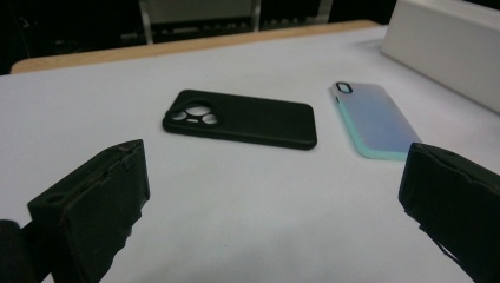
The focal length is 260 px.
[request] How long is the phone case located at 236,118 at its longest point? Answer in a sentence.
[reply] Along its longest axis, the phone case located at 236,118 measures 16.0 centimeters.
